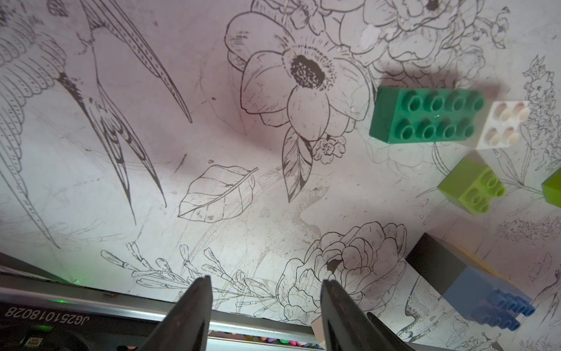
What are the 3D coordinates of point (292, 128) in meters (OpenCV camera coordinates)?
(0.007, -0.029, 0.141)

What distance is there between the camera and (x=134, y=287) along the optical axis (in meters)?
0.16

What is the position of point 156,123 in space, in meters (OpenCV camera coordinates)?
(-0.070, -0.027, 0.118)

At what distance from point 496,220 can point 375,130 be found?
19.5 cm

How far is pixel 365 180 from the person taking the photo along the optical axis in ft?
0.57

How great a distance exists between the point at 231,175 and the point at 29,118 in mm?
105

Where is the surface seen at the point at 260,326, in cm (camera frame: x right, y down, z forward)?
(-2.0, 13.2, 20.8)

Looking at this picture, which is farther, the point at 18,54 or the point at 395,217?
the point at 395,217

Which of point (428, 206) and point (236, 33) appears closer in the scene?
point (236, 33)

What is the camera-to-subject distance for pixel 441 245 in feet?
0.67

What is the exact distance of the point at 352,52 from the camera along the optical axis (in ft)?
0.43

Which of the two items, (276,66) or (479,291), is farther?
(479,291)

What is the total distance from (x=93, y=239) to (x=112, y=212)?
0.02 meters

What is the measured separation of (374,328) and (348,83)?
12.1 cm

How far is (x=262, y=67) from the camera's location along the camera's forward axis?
0.12m

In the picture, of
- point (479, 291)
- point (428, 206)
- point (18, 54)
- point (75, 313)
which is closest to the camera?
point (18, 54)

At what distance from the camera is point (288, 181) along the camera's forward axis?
6.11 inches

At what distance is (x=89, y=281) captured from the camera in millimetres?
145

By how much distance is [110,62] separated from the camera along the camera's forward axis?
10.2 cm

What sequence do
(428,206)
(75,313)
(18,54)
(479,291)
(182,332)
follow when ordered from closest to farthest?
(182,332), (18,54), (75,313), (479,291), (428,206)

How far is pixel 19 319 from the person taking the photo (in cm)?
13.1

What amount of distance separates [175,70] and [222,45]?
0.03 meters

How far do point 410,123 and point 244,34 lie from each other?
4.27 inches
